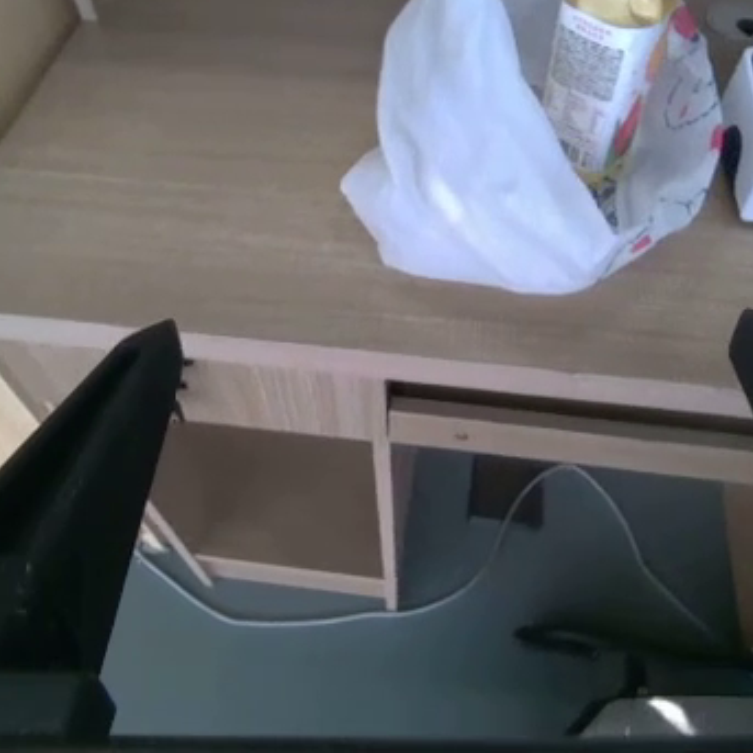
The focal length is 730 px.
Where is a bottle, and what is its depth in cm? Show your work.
Location: (602, 93)
Edges: (554, 54), (651, 80)
Span in the image = sqrt((651 - 554)**2 + (80 - 54)**2) = 100 px
Real span ~ 6.2 cm
Depth = focal length * real span / span in the image = 730 * 6.2 / 100 = 45.3 cm
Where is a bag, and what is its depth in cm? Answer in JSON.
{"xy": [470, 200], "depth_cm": 41.1}
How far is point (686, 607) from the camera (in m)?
1.032
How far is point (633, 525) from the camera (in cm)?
109.6
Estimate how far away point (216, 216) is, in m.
0.497
